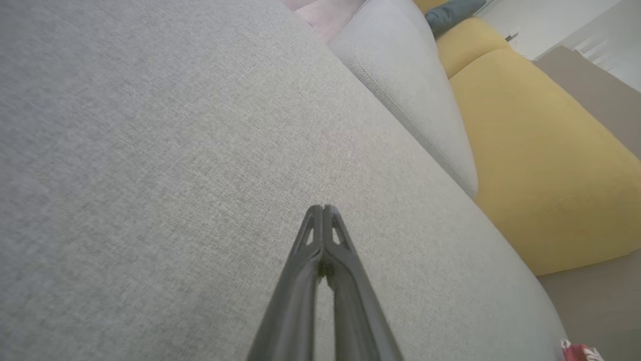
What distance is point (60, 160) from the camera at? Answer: Around 10.7 cm.
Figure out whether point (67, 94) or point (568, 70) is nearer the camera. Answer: Point (67, 94) is in front.
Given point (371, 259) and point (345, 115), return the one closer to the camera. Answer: Point (371, 259) is the nearer one.
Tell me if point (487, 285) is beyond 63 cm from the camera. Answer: no
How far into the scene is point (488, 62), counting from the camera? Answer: 127.2 cm, roughly.
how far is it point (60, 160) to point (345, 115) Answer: Best guess: 23.1 cm.
